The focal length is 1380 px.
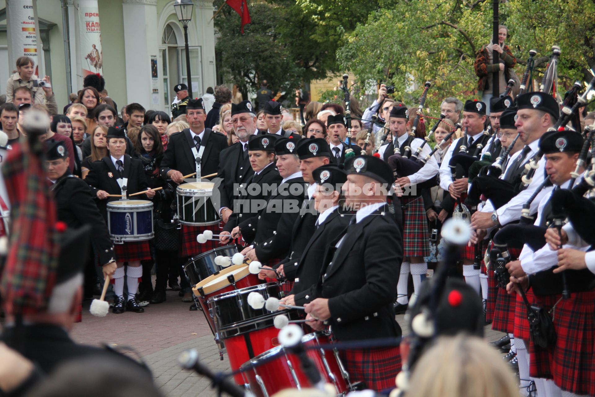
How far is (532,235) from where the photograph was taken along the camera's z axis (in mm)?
7719

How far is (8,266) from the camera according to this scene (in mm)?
3334

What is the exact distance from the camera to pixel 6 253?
363cm

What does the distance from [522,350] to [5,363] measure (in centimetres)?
608

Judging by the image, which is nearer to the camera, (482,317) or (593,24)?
(482,317)

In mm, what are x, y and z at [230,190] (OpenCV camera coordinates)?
(-673, -82, 13828)

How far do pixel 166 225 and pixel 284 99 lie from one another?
34077mm

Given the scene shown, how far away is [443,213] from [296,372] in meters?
7.01

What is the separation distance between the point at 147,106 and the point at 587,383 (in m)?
29.7

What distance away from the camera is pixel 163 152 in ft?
52.0

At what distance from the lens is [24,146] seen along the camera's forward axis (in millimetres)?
3375

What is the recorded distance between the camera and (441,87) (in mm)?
20062

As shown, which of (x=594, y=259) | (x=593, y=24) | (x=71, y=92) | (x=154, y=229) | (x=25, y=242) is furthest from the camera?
(x=71, y=92)

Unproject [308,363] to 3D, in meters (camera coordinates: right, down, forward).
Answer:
(0.03, 0.46, 3.86)

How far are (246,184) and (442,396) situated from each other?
994 centimetres

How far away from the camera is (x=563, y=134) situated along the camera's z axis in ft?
25.3

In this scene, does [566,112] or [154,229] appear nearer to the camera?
[566,112]

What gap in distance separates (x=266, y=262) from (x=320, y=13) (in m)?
33.2

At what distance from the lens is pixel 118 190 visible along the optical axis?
1448 centimetres

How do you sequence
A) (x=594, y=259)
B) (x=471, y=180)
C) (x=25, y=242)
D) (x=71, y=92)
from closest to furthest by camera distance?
(x=25, y=242), (x=594, y=259), (x=471, y=180), (x=71, y=92)

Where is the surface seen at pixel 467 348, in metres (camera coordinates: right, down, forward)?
(0.37, 0.33, 3.02)

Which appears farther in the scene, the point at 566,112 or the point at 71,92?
the point at 71,92

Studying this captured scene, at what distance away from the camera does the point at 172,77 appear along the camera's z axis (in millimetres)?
41844
